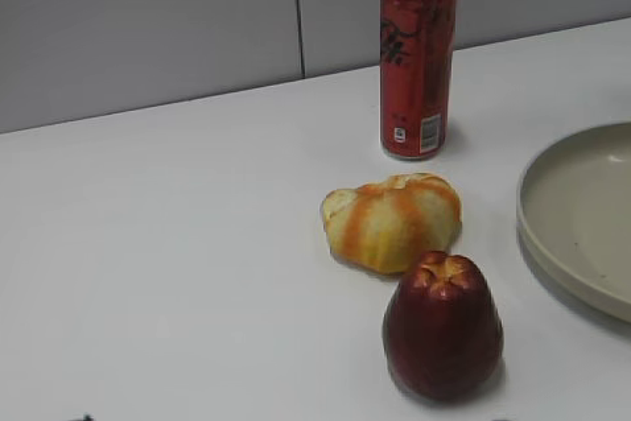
Width-wise, the apple comes in at 6 cm.
Comparing how far the plate and the apple are from the camera, the farther is the plate.
Between the plate located at (606, 201) and the apple located at (441, 330), the distance is 22 cm.
